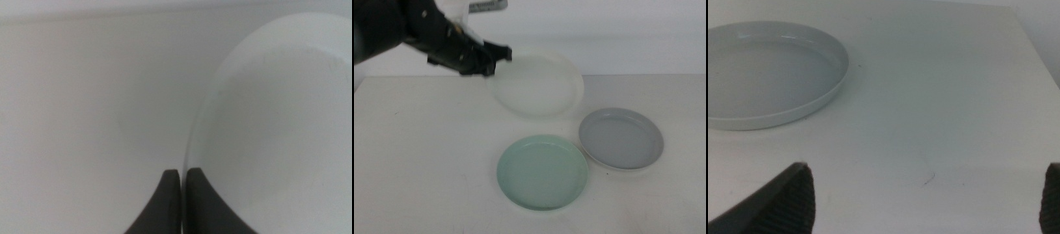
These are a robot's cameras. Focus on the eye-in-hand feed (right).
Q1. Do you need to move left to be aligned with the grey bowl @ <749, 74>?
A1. Yes.

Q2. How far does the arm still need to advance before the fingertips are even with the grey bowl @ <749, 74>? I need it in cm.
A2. 27.7 cm.

